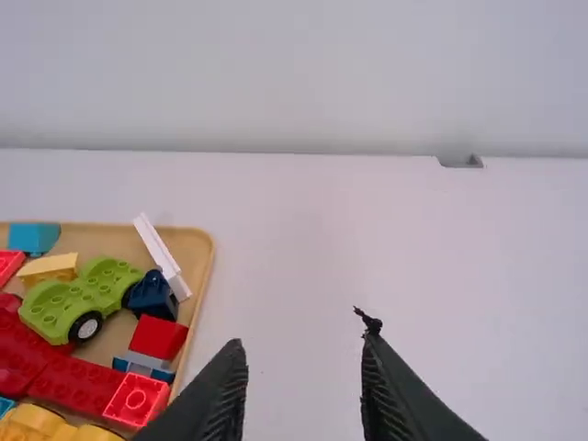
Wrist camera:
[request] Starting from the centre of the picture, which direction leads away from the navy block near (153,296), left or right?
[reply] right
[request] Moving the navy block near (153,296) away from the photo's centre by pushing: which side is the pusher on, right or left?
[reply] right
